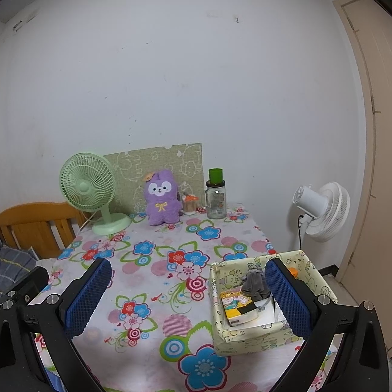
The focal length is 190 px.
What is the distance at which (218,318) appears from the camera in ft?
0.688

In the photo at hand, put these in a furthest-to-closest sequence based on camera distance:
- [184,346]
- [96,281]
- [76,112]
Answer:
[76,112]
[184,346]
[96,281]

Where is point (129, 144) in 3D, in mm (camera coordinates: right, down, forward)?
(-279, -220, 730)

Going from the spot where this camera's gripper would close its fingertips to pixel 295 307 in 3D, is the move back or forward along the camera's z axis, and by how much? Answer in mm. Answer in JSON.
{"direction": "back", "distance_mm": 58}

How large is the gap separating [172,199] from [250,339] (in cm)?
57.5

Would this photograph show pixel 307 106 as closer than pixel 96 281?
No

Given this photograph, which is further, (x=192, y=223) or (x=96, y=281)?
(x=192, y=223)

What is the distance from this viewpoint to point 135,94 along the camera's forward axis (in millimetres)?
663

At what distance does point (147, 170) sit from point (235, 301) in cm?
63.8

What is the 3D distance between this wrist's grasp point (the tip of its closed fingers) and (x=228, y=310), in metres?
0.201

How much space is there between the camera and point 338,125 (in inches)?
29.82

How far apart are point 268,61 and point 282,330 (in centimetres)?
95.7

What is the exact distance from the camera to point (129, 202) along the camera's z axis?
31.86 inches

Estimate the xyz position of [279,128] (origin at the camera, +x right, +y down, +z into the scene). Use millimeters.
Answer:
(383, -312, 755)

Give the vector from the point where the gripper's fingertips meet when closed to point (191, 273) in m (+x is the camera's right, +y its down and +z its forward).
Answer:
(-0.006, 0.148, 0.309)

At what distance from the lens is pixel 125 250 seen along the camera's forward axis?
0.548 m

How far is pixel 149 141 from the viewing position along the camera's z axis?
0.735 metres

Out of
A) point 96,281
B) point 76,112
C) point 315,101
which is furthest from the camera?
point 315,101

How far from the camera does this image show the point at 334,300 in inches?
7.74

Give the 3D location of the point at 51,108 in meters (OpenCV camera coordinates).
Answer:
(-0.679, -0.435, 0.616)

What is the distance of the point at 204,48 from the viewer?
0.617 metres

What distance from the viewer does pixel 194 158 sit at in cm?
77.5

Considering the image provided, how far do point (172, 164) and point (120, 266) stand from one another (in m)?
0.462

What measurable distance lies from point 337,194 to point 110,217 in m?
0.960

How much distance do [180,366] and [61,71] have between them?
1.131m

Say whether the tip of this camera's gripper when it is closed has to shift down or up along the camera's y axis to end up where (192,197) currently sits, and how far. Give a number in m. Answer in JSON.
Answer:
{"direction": "up", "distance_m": 0.036}

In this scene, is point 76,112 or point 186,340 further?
point 76,112
